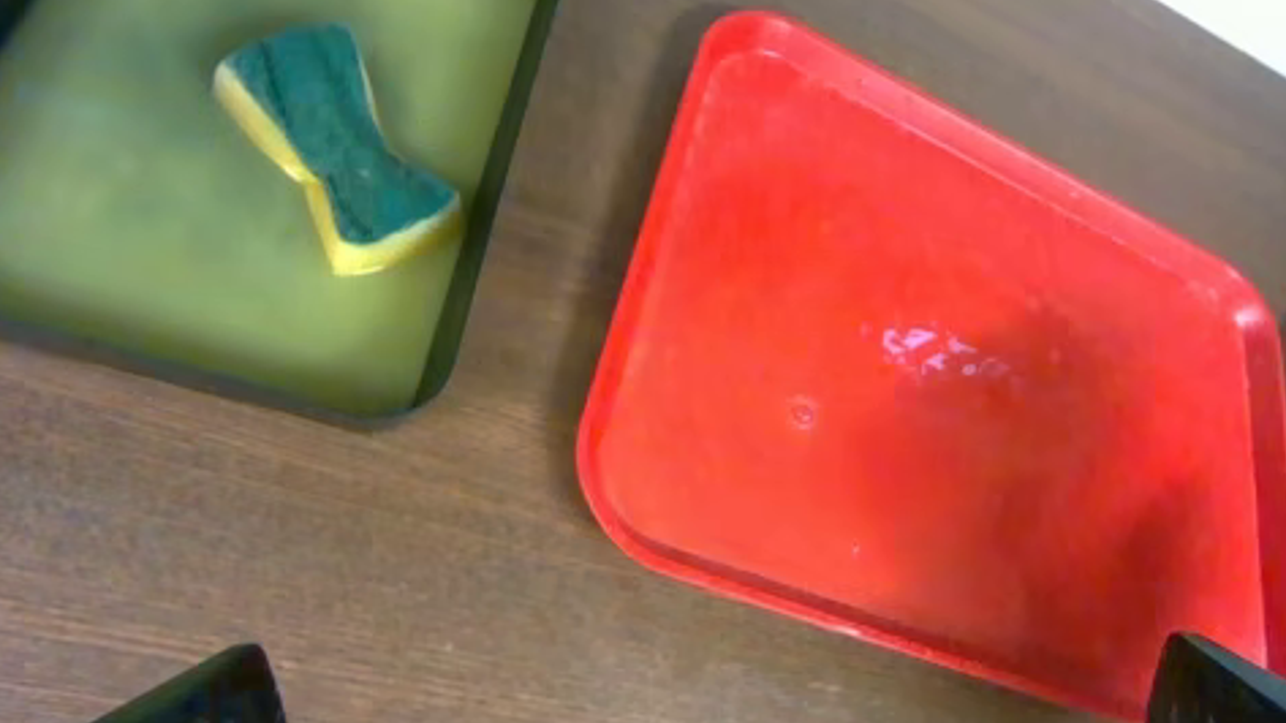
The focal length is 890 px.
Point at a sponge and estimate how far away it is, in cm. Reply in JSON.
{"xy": [294, 80], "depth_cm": 32.8}
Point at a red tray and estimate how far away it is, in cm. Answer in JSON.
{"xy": [933, 425], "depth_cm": 43.4}
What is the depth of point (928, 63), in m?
0.53
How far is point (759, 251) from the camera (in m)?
0.43
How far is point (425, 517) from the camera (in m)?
0.32
